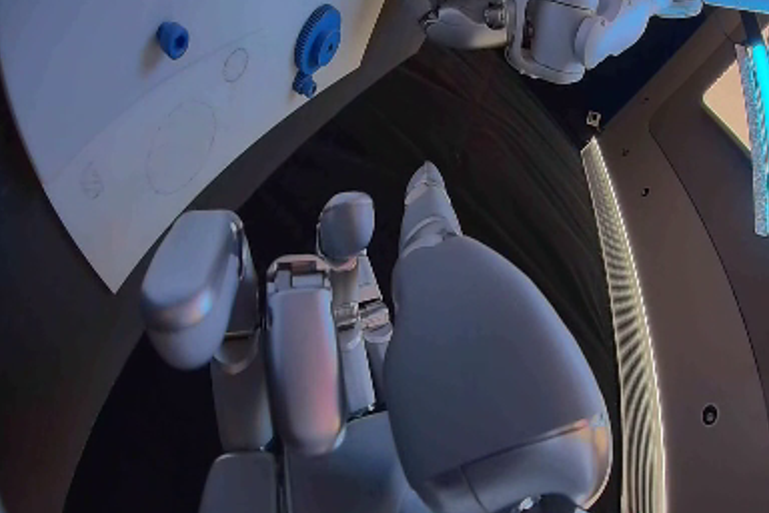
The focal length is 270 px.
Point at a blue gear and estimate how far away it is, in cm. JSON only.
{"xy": [317, 41], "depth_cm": 21.5}
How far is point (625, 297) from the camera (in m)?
1.440
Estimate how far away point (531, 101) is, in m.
2.350
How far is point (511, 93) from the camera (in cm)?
211.6
